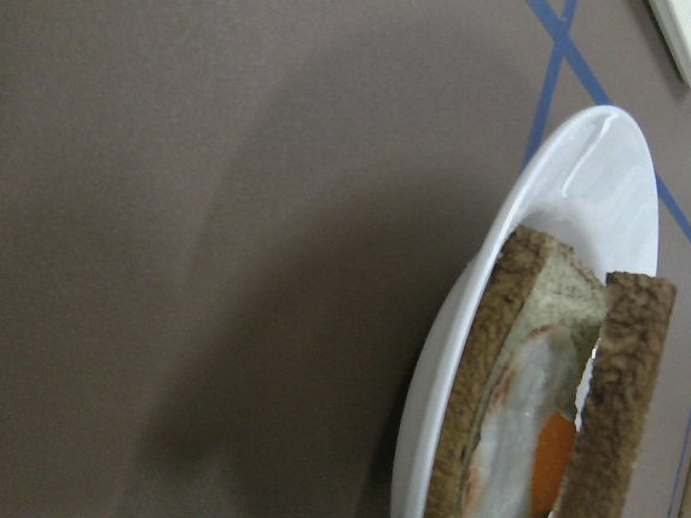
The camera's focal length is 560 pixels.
Let me know the depth of the spot at 413,284. Answer: It's roughly 0.185 meters from the lens.
Let me know the depth of the spot at 94,301. Answer: It's roughly 0.116 meters from the lens.
Let me know the depth of the spot at 471,53. Answer: It's roughly 0.195 meters from the lens.
Let me know the depth of the spot at 230,353. Answer: It's roughly 0.140 meters from the lens.
Let me know the depth of the spot at 212,469. Answer: It's roughly 0.139 meters from the lens.
